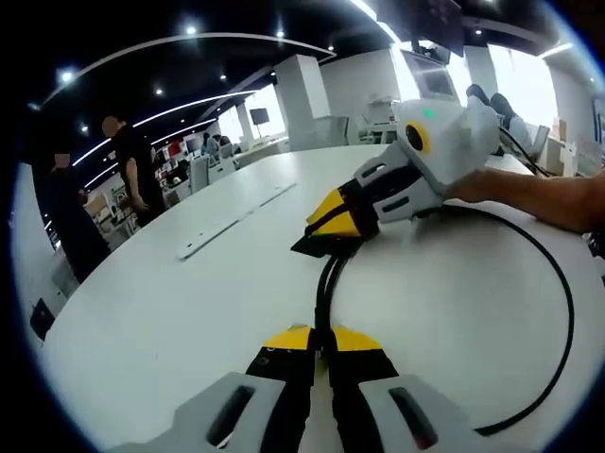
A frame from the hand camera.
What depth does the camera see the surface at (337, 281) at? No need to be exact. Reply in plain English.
17 cm from the camera.
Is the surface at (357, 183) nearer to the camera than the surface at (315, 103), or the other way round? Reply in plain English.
The surface at (357, 183) sits closer.
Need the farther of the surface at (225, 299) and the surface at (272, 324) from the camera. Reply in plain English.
Farther: the surface at (225, 299)
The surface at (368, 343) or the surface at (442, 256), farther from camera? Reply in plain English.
The surface at (442, 256) is more distant.
